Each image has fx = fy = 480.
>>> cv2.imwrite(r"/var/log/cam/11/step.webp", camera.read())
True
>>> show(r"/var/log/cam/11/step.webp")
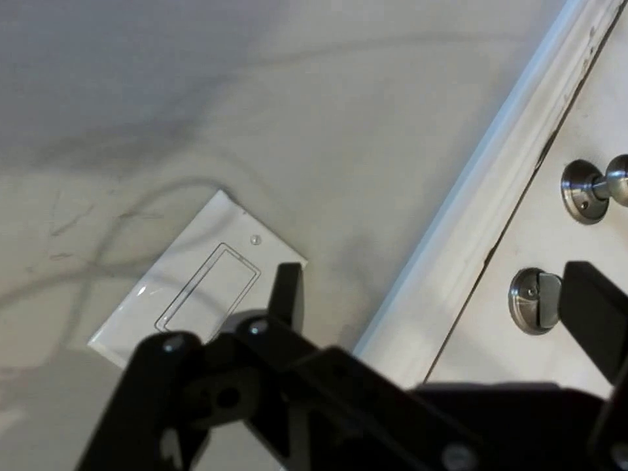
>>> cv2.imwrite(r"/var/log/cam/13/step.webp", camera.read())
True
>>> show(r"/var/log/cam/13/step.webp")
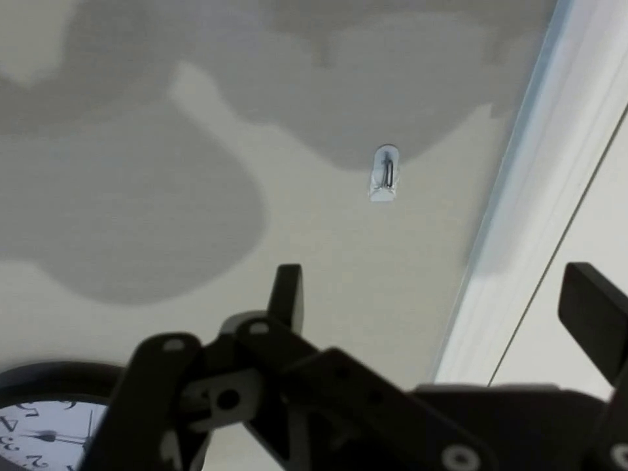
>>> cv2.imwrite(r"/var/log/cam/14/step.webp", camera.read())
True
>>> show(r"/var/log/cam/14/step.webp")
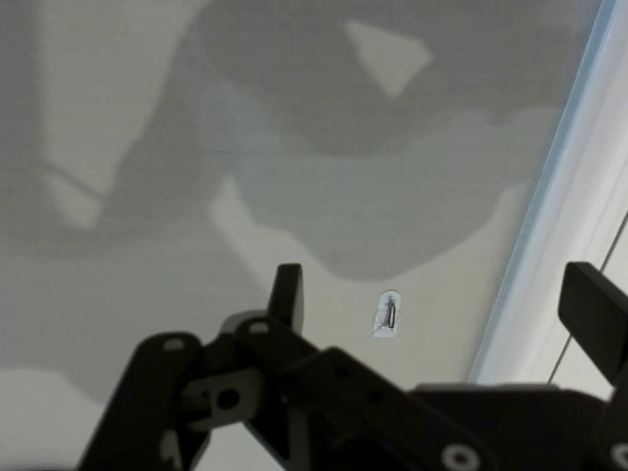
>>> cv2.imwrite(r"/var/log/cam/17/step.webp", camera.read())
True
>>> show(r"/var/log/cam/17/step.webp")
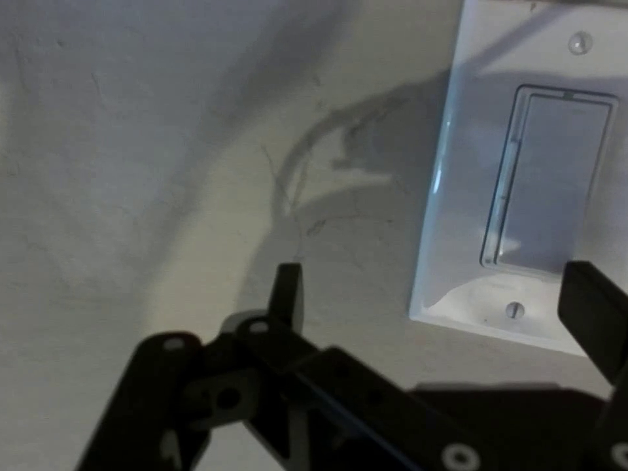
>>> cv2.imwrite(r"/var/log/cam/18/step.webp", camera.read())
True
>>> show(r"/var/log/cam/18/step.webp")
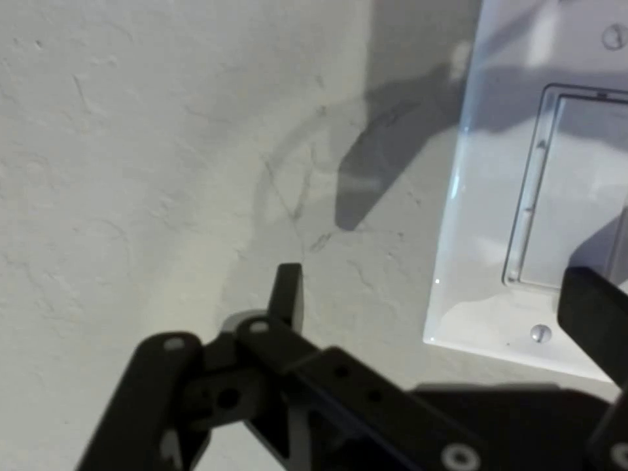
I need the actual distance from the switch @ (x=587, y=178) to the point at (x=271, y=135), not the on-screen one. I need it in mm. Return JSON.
{"estimate_mm": 107}

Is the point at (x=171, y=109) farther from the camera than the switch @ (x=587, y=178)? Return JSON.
{"estimate": true}

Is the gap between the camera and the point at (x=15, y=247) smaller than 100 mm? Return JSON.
{"estimate": false}

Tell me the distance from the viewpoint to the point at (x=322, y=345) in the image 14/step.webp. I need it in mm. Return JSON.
{"estimate_mm": 368}

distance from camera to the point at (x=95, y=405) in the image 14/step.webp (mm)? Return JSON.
{"estimate_mm": 417}

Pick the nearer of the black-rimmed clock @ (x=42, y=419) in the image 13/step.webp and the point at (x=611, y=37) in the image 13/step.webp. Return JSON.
{"estimate": "point at (x=611, y=37) in the image 13/step.webp"}

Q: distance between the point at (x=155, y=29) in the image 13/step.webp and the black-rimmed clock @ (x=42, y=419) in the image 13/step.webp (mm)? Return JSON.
{"estimate_mm": 399}

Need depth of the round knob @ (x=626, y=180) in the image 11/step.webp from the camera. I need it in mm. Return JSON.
{"estimate_mm": 455}

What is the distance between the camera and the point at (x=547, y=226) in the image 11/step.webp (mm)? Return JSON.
{"estimate_mm": 444}

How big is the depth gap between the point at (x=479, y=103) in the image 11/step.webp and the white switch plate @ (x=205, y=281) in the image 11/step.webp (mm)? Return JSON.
{"estimate_mm": 121}

